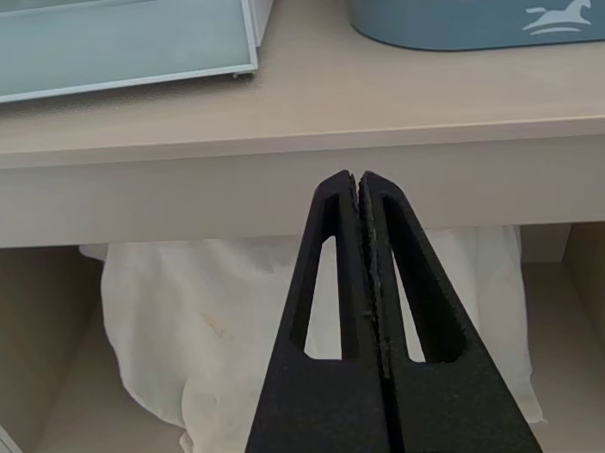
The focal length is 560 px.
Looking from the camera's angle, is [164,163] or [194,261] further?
[194,261]

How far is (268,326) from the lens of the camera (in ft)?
2.224

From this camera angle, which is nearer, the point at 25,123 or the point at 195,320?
the point at 25,123

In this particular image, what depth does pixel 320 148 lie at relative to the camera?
1.334ft

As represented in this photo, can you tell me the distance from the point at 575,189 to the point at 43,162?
409 mm

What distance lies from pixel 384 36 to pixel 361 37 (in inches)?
1.15

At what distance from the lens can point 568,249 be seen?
905mm

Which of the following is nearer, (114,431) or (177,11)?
(177,11)

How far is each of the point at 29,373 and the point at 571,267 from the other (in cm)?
83.0

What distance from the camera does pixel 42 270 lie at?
2.680 feet

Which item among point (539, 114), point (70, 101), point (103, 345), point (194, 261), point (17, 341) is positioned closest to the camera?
point (539, 114)

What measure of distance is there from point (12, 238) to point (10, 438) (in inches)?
14.80

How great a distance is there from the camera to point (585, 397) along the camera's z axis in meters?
0.754

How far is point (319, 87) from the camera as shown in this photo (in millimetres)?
454

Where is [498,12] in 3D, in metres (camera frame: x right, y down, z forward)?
(0.163, -0.178, 0.459)

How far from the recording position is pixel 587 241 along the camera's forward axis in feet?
2.752

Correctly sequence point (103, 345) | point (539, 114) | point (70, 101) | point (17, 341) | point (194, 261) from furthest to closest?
point (103, 345) → point (17, 341) → point (194, 261) → point (70, 101) → point (539, 114)

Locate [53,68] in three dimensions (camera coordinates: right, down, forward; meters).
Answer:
(-0.204, -0.131, 0.462)

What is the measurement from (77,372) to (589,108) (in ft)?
2.567

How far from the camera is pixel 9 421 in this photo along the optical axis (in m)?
0.725

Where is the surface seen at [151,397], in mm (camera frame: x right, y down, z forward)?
(-202, 229, 755)

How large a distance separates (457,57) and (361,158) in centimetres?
14.4

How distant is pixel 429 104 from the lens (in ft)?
1.374
